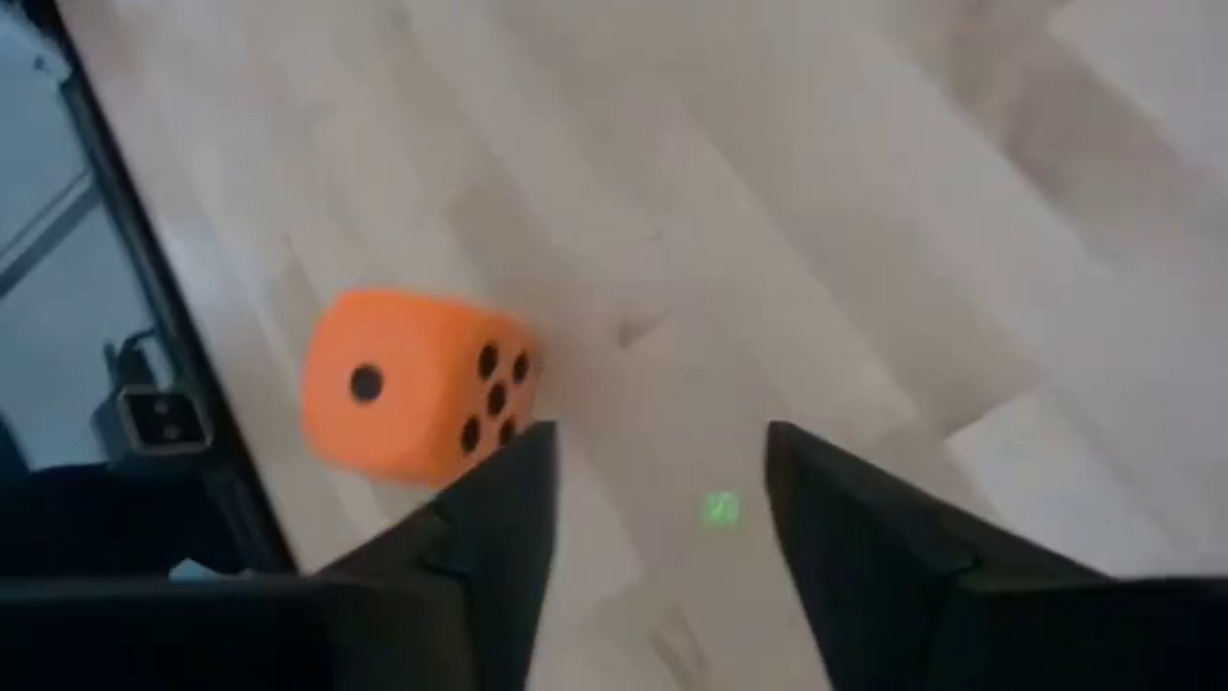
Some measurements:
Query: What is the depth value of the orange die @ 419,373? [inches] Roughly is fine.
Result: 9 in
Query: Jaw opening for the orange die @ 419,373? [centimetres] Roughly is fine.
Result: 10 cm
